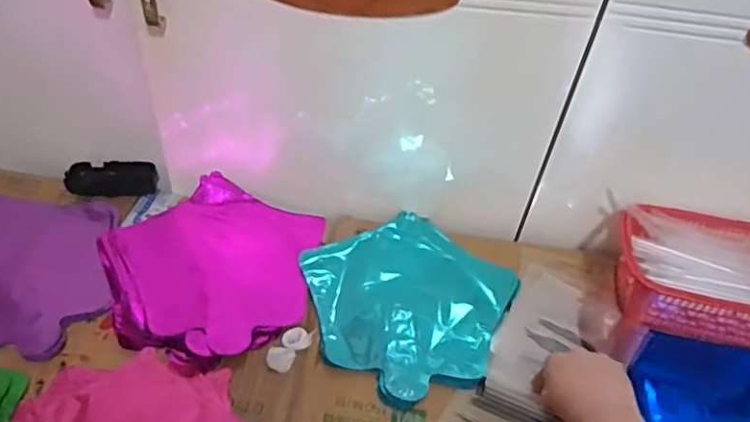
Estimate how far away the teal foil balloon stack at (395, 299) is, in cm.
64.6
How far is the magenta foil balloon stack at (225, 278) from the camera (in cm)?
67.4
